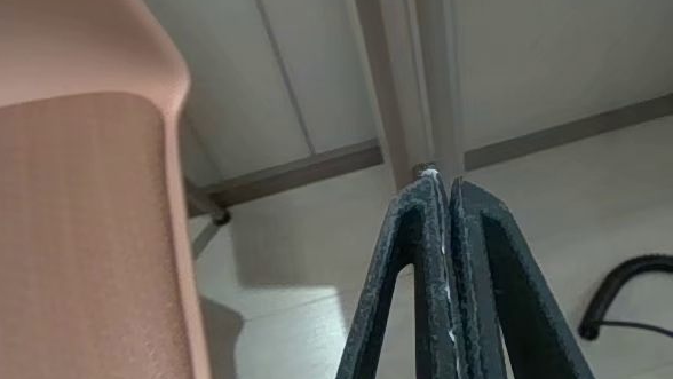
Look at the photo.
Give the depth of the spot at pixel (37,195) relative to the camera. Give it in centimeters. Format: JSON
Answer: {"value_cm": 50.0}
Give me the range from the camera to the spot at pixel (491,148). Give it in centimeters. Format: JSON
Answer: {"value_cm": 103.1}
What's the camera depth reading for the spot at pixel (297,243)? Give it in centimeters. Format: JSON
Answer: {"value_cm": 102.2}
